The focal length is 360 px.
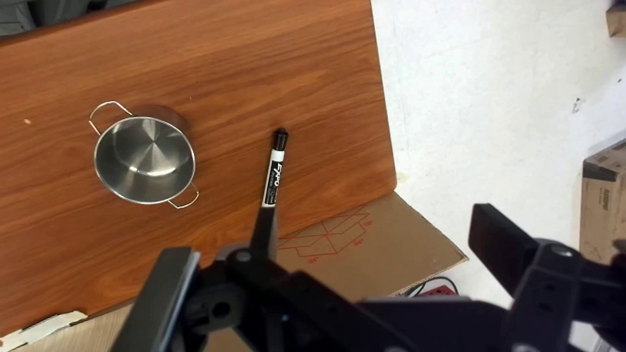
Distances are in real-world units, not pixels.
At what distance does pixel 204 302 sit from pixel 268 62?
364 millimetres

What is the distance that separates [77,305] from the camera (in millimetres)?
487

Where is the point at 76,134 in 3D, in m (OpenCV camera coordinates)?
(-0.261, -0.048, 0.397)

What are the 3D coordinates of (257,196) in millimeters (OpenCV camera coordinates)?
(-76, 26, 496)

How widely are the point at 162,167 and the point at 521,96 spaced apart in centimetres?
82.2

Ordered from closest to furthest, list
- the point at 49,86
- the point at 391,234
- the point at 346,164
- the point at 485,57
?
the point at 49,86, the point at 391,234, the point at 346,164, the point at 485,57

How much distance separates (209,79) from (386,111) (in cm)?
23.6

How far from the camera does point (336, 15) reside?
423 mm

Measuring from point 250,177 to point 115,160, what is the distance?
0.16 meters

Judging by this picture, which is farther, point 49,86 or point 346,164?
point 346,164

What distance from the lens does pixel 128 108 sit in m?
0.40

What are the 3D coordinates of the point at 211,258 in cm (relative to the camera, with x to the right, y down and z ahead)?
(-14.6, 11.7, 51.6)

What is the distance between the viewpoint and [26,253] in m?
0.44

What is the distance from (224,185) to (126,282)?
0.637 feet

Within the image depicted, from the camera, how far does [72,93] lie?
1.241 ft

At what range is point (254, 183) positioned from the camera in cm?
48.7

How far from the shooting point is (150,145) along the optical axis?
0.42m

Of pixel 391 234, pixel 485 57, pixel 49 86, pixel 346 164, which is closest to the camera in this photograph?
pixel 49 86

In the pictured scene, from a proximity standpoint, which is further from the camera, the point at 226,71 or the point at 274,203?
the point at 274,203

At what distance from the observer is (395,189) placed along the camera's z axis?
0.56 m

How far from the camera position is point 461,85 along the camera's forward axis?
81.0 cm

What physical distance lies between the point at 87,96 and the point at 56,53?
0.154 feet

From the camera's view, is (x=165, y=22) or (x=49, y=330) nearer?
(x=165, y=22)
